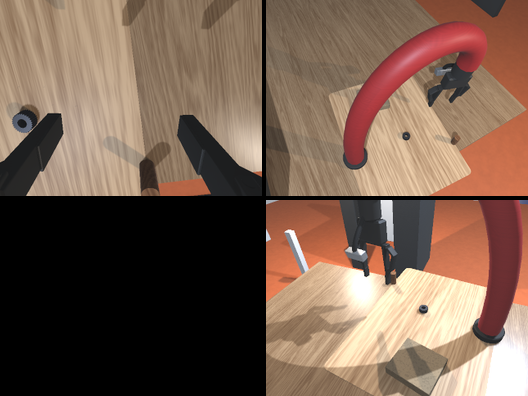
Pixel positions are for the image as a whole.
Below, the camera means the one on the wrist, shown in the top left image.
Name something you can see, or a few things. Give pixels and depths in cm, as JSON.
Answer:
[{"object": "cylinder", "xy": [148, 182], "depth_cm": 22.7}, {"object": "gear", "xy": [21, 123], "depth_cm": 23.6}]

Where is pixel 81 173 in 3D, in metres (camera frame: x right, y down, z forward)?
(-0.083, 0.121, 0.276)

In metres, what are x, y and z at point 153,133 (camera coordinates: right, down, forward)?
(0.031, 0.049, 0.250)

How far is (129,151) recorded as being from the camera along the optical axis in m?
0.26

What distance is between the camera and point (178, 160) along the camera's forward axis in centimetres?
26.6

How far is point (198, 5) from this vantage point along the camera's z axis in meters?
0.19

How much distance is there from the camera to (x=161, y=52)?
0.686ft

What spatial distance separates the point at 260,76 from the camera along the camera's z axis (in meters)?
0.22

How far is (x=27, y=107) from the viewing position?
0.23 meters

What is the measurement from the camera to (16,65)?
0.21 m

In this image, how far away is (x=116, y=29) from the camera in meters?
0.20
